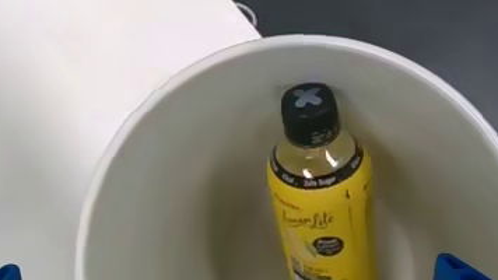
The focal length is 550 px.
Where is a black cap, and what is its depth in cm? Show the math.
Location: (305, 114)
Opposite edges: (304, 83), (315, 146)
Size in the image = √((315 − 304)² + (146 − 83)²) = 64 px
True size ≈ 3.5 cm
Depth = focal length × true size / size in the image = 550 × 3.5 / 64 = 30.1 cm
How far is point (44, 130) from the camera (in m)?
0.55
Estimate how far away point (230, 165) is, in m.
0.38
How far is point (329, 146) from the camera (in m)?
0.30
